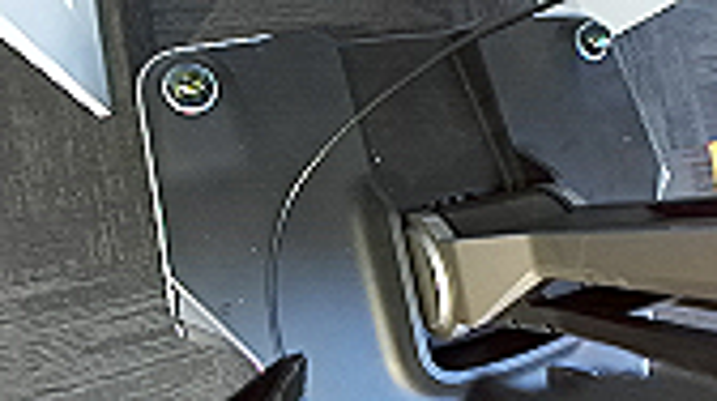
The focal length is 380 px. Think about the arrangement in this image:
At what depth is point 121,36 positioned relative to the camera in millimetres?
642

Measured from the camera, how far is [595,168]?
510 millimetres

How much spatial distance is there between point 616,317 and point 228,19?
0.73 metres

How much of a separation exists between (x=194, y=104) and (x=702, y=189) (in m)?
1.18

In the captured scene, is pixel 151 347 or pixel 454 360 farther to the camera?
pixel 151 347

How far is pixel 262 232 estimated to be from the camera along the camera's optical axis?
0.39 meters

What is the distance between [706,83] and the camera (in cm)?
98.4

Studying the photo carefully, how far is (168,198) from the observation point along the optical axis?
381 mm

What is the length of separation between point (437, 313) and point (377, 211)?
12.0cm

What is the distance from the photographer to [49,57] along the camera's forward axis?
0.38 m

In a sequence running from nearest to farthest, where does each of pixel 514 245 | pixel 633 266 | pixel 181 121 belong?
pixel 633 266 → pixel 514 245 → pixel 181 121

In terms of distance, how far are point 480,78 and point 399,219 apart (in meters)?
0.26

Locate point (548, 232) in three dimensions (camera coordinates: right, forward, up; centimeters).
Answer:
(12.4, 24.2, -1.4)

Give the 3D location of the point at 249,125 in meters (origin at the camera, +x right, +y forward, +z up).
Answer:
(-0.112, 0.413, 0.092)

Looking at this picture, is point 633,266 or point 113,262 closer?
point 633,266

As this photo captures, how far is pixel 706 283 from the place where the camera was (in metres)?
0.16

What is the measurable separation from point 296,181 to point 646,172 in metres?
0.48

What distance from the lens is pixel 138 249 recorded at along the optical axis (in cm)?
63.3

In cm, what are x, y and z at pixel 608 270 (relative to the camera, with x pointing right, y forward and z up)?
(13.4, 20.1, -3.2)

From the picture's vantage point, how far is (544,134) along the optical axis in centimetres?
50.3

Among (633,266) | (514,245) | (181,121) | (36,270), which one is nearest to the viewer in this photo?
(633,266)

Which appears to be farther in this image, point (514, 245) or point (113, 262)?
point (113, 262)

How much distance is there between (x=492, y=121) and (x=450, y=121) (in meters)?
0.06
